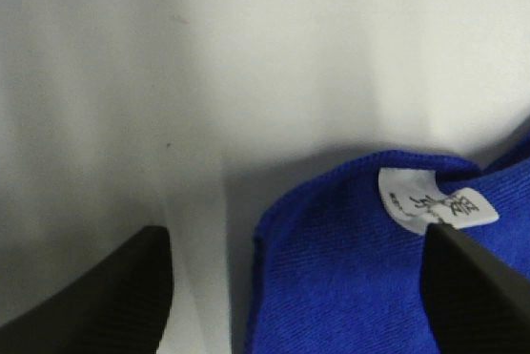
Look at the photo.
**Question:** Is the gripper more to the left than the royal-blue plush towel seen at [337, 316] is?
**Answer:** Yes.

**Question:** How far must the end effector move forward until its tips are level with the royal-blue plush towel seen at [337, 316], in m?
**Answer:** 0.020

**Question:** Determine the vertical component, in the gripper camera image, of the royal-blue plush towel seen at [337, 316]'s offset from the gripper's pointing line. Measure in m. Use signs: + is down.
**Answer:** 0.036

